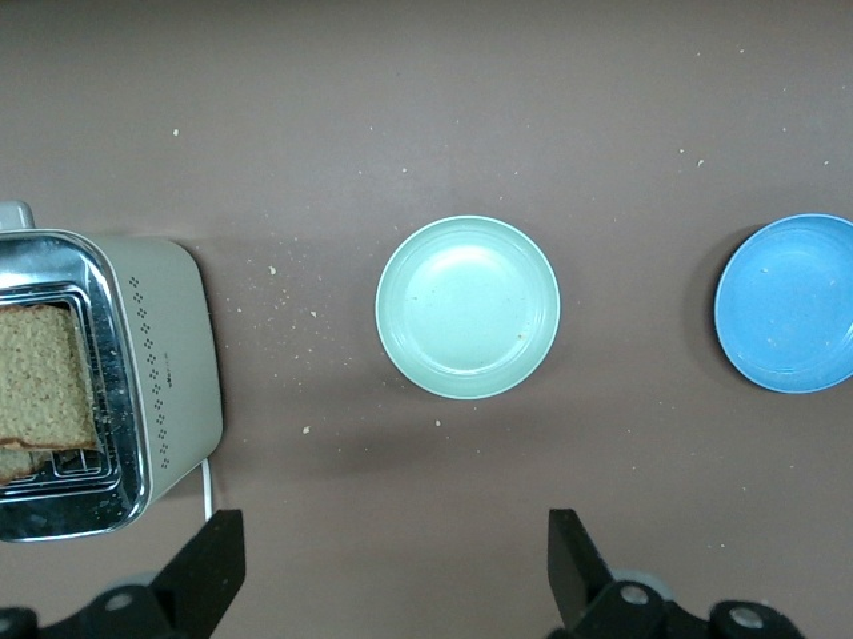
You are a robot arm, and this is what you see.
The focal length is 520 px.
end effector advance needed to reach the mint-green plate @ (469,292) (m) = 0.41
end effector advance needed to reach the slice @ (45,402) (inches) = 9
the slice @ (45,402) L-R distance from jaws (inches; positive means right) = -11
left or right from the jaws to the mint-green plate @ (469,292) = right
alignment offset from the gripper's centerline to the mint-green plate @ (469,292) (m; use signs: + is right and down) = (0.05, -0.06)
